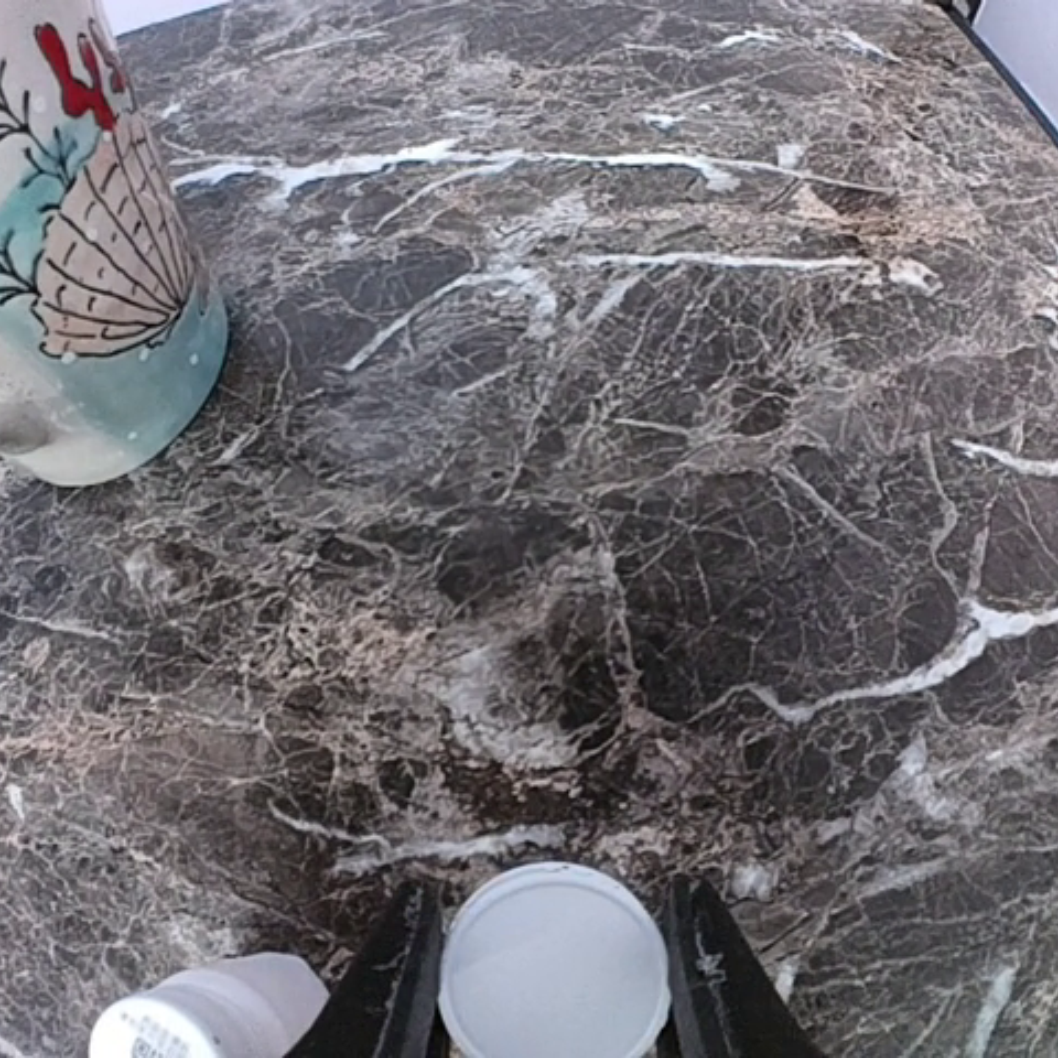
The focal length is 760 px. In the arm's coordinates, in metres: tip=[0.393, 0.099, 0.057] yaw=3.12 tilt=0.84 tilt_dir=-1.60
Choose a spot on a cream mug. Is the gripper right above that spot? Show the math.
Cream mug: pixel (45, 309)
Where the gripper would land: (553, 914)
Error right in the image: about -0.094 m
Error up in the image: about 0.095 m
Image right, in the arm's axes = (cos(yaw), sin(yaw)) = (cos(3.12), sin(3.12)) = (-1.000, 0.022)
Image up, in the arm's axes = (-sin(yaw), cos(yaw)) = (-0.022, -1.000)
Move = error right * image right + error up * image up = -0.094 * (-1.000, 0.022) + 0.095 * (-0.022, -1.000) = (0.092, -0.097) m
Goal = tip + move = (0.393, 0.099) + (0.092, -0.097) = (0.485, 0.002) m
Length of the move = sqrt(0.092^2 + (-0.097)^2) = 0.134 m
Lined up (within 0.02 m)? 0.134 >= 0.02, so no
